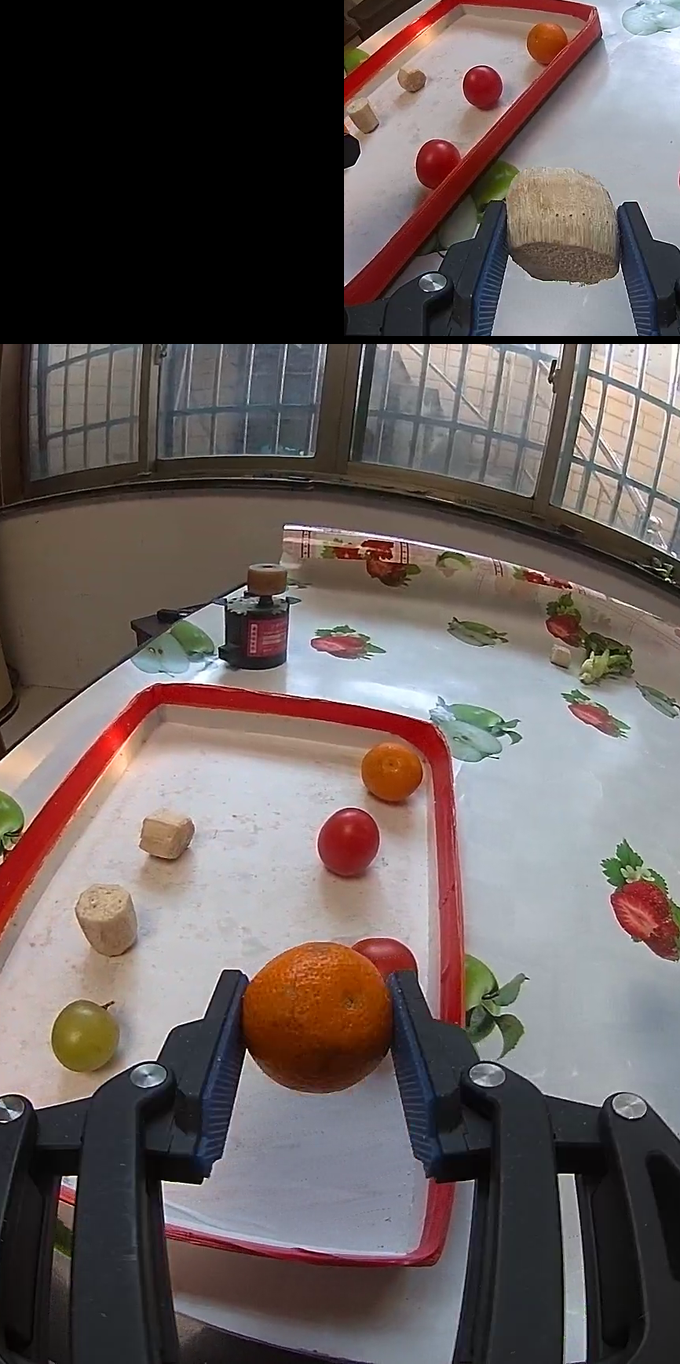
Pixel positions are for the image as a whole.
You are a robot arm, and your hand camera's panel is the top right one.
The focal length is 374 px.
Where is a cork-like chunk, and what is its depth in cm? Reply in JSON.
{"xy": [562, 224], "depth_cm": 10.1}
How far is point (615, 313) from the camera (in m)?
0.168
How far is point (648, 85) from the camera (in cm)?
27.7
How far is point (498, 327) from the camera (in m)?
0.175
